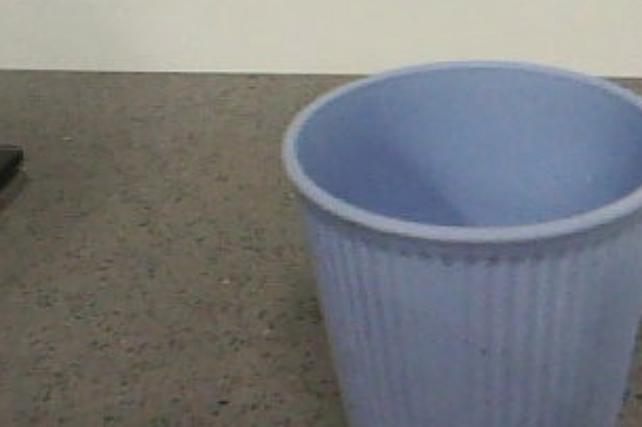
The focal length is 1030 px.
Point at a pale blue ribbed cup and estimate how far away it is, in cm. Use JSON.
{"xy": [484, 199], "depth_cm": 25.3}
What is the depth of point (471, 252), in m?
0.186
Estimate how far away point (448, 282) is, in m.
0.190
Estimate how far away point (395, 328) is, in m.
0.196
